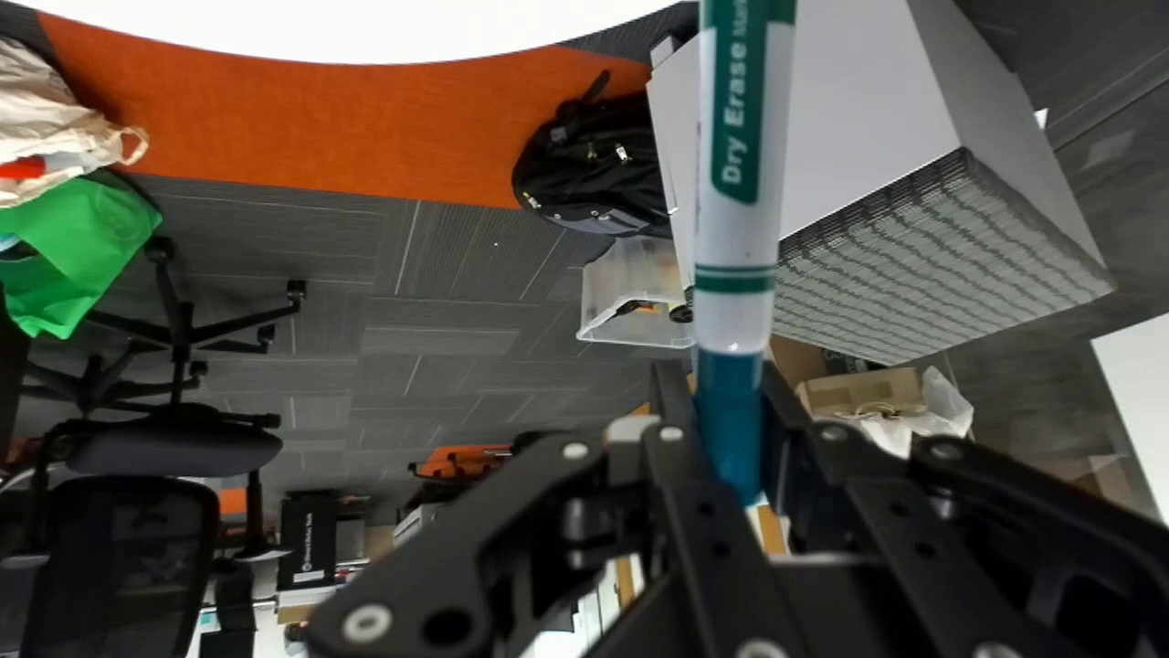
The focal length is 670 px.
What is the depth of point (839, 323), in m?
1.282
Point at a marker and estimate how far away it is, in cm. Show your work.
Position in the image: (742, 220)
Opposite edges: (695, 250), (777, 253)
Apparent size = √((777 − 695)² + (253 − 250)²) = 82 px
Real size ≈ 1.6 cm
Depth = focal length × real size ÷ apparent size = 670 × 1.6 ÷ 82 = 13.1 cm
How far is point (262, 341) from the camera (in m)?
2.475
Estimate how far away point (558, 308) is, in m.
2.657
